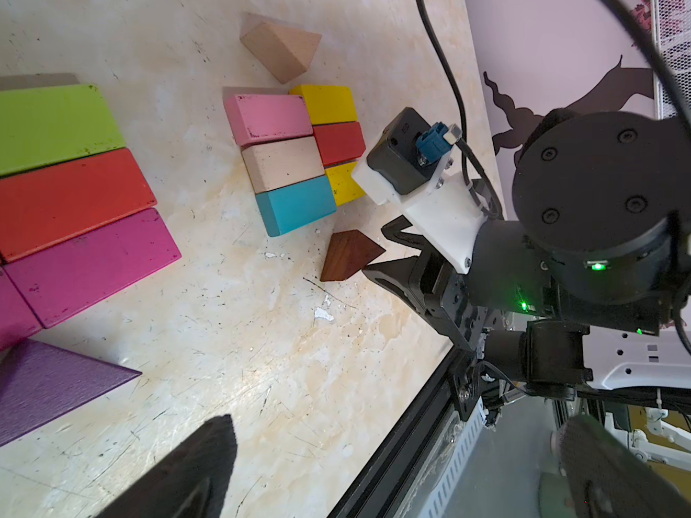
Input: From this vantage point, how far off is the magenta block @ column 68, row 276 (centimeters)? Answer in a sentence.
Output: The distance from the camera to the magenta block @ column 68, row 276 is 15.3 cm.
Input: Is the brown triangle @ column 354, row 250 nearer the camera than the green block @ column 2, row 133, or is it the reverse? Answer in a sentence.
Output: Of the brown triangle @ column 354, row 250 and the green block @ column 2, row 133, the camera is closer to the green block.
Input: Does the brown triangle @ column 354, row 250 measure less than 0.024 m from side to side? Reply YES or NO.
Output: NO
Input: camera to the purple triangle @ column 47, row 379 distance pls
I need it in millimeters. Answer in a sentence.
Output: From the lens, the purple triangle @ column 47, row 379 is about 134 mm away.
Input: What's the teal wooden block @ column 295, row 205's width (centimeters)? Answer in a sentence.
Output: Edge to edge, the teal wooden block @ column 295, row 205 spans 2.9 cm.
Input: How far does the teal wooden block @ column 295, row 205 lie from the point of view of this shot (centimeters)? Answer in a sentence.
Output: The distance between the lens and the teal wooden block @ column 295, row 205 is 25.7 cm.
